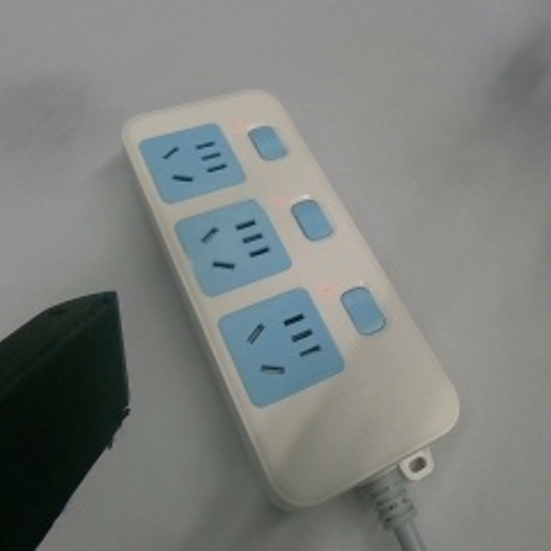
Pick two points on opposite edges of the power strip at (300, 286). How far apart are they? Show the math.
Physical size ≈ 7.0 cm
Endpoints: (200, 332), (371, 254)
Size in the image = sqrt((371 - 200)^2 + (332 - 254)^2) = 188 px
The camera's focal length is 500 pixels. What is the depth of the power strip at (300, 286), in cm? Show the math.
Depth = focal length * physical size / size in the image = 500 * 7.0 / 188 = 18.6 cm
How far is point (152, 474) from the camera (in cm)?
17.1
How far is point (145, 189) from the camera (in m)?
0.191
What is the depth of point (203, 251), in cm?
18.1
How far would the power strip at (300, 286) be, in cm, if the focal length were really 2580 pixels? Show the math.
Depth = focal length * physical size / size in the image = 2580 * 7.0 / 188 = 96.1 cm
